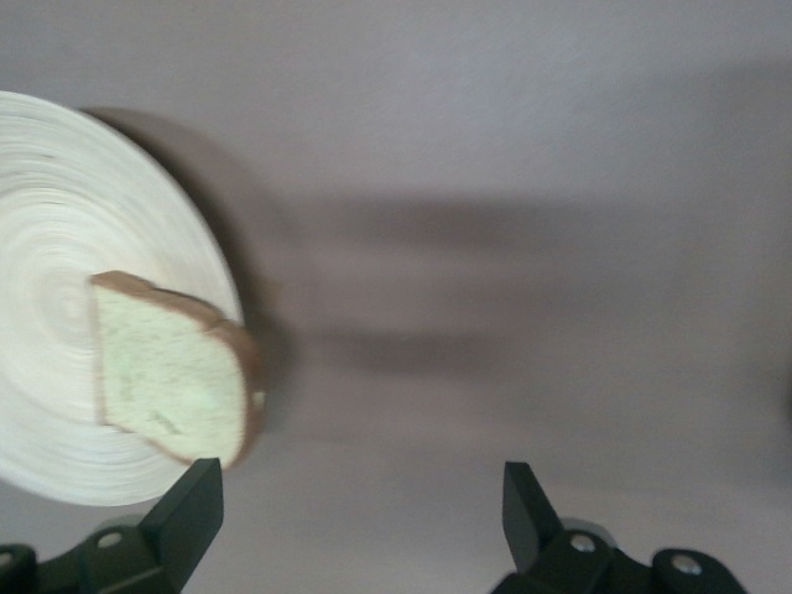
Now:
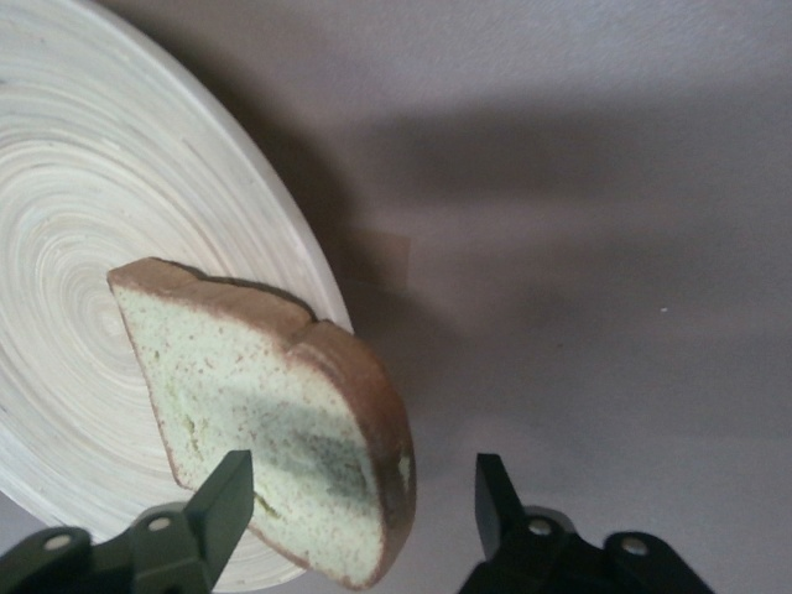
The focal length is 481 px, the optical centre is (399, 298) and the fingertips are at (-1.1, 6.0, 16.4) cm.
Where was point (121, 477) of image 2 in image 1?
[45, 422]
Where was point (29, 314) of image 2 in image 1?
[3, 295]
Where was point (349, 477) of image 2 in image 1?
[230, 401]
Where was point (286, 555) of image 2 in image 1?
[178, 459]
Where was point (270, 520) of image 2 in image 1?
[173, 434]
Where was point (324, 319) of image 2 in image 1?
[230, 319]
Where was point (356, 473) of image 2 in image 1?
[234, 399]
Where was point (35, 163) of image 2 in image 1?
[49, 201]
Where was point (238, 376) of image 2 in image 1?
[173, 344]
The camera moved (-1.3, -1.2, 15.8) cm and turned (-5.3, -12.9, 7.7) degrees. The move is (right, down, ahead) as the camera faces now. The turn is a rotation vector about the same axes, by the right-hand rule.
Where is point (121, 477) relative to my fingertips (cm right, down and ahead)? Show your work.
Same point in image 1: (45, 422)
Lens distortion: small
Corrected for the turn = (45, 422) rotated by (5.3, 12.9, -7.7) degrees = (209, 397)
Parallax in x = 209 - 121 = 88 px
Pixels from centre = 209 - 399 = -190 px
Depth = (focal length * move right - pixels from centre * move ahead) / parallax = (481 * (-1.3) - (-190) * 15.8) / 88 = (-625.3 - (-3002)) / 88 = 2376.7 / 88 = 27.0 cm
Right of the camera ≈ -15.8 cm
Down from the camera ≈ 10.1 cm
Offset = (right, down, depth) - fingertips = (-15.8, 10.1, 27.0) - (-1.1, 6.0, 16.4) = (-14.7, 4.1, 10.6) cm
Between the fingers? no
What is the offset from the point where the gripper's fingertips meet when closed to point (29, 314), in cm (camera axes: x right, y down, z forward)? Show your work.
Same point in image 1: (3, 295)
Lens distortion: small
Corrected for the turn = (3, 295) rotated by (5.3, 12.9, -7.7) degrees = (158, 293)
Parallax in x = 158 - 29 = 129 px
Pixels from centre = 158 - 399 = -241 px
Depth = (focal length * move right - pixels from centre * move ahead) / parallax = (481 * (-1.3) - (-241) * 15.8) / 129 = (-625.3 - (-3807.8)) / 129 = 3182.5 / 129 = 24.7 cm
Right of the camera ≈ -19.3 cm
Down from the camera ≈ 0.8 cm
Offset = (right, down, depth) - fingertips = (-19.3, 0.8, 24.7) - (-1.1, 6.0, 16.4) = (-18.2, -5.2, 8.3) cm
Between the fingers? no
